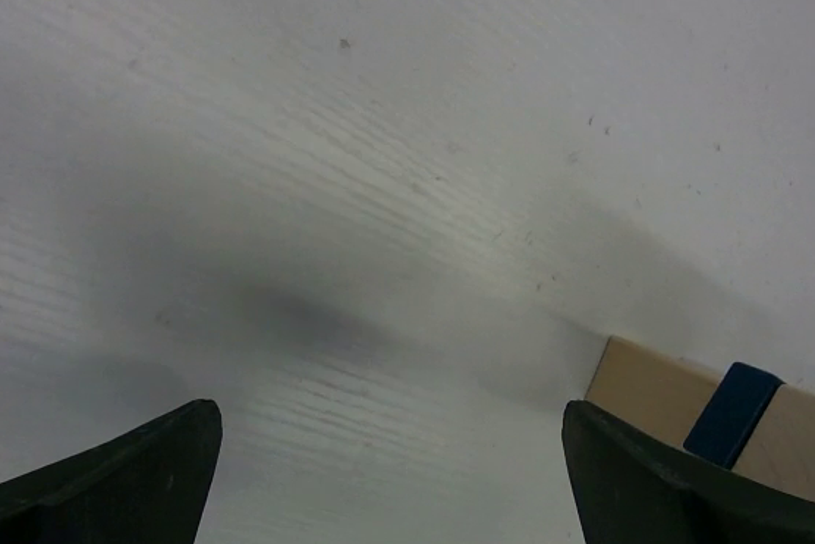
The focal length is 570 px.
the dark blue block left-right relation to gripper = Right
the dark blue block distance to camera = 17.9 centimetres
